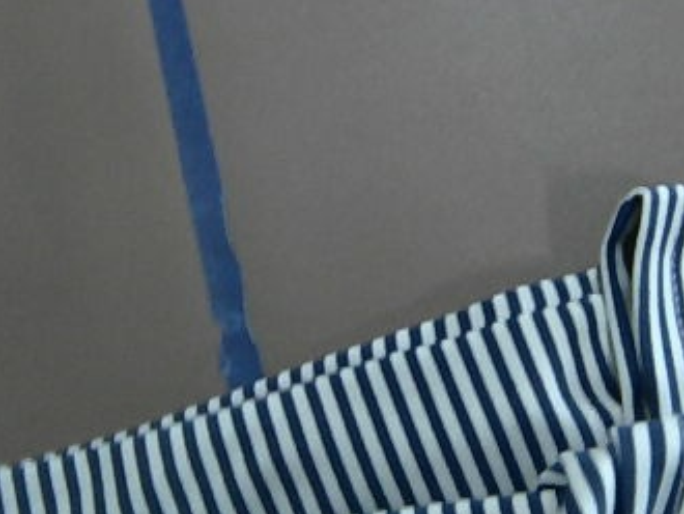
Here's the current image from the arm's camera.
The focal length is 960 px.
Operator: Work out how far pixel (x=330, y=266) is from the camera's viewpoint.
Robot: 25.3 centimetres
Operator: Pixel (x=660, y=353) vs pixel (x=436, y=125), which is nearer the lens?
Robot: pixel (x=660, y=353)
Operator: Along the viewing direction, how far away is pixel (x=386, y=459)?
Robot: 23.1 centimetres
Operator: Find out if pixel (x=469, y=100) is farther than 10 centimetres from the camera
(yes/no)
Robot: yes
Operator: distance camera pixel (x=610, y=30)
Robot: 26.4 centimetres
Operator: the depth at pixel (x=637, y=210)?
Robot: 23.3 centimetres
